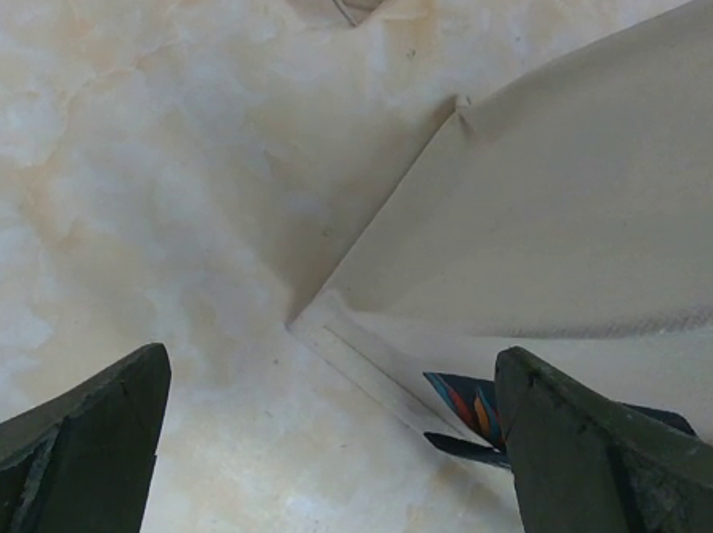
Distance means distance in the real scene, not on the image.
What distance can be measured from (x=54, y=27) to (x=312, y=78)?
111 millimetres

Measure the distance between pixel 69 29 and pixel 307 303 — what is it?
15.3cm

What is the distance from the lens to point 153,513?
251 millimetres

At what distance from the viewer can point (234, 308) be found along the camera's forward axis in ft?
0.885

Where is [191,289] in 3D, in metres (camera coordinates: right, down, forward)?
(-0.071, 0.010, 0.263)

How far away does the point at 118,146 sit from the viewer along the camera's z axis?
0.256 metres

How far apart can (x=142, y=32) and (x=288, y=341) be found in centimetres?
14.8

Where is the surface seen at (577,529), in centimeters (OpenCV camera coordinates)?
(3.6, 4.2, 10.0)

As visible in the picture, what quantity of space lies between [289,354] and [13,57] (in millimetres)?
167

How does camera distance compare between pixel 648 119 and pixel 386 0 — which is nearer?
pixel 648 119

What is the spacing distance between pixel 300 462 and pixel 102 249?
12.7cm

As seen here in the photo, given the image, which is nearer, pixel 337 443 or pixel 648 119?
pixel 648 119

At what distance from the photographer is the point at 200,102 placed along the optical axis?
270 mm

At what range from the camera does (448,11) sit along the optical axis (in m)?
0.321

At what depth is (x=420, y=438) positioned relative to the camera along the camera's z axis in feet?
0.982

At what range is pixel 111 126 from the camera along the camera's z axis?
0.838 feet

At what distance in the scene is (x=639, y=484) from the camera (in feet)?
0.264

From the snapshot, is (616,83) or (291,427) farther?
(291,427)

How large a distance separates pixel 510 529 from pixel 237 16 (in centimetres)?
28.2

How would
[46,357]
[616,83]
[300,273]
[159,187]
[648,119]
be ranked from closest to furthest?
[648,119] → [616,83] → [46,357] → [159,187] → [300,273]

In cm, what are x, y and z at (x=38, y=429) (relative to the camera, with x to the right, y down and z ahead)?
(-4.9, 2.5, 9.2)

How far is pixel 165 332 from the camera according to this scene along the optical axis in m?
0.258

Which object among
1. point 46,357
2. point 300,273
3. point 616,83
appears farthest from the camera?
point 300,273
